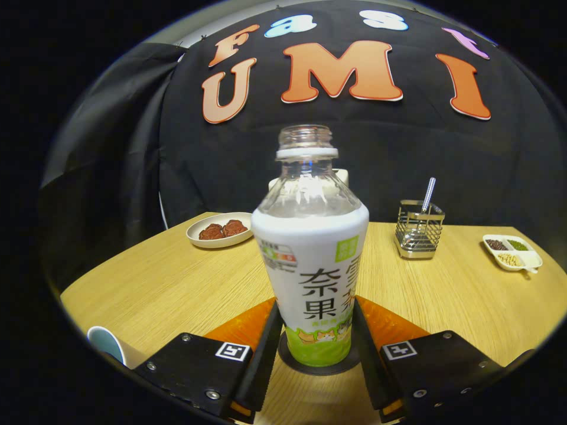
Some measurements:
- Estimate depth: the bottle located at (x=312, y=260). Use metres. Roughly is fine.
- 0.08 metres
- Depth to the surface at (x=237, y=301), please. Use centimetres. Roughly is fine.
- 23 centimetres
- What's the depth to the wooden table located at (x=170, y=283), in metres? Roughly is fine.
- 0.29 metres
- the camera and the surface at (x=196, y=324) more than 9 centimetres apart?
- Yes
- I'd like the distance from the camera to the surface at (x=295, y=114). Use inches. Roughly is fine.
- 19 inches
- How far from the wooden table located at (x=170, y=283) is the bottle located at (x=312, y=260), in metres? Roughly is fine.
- 0.33 metres
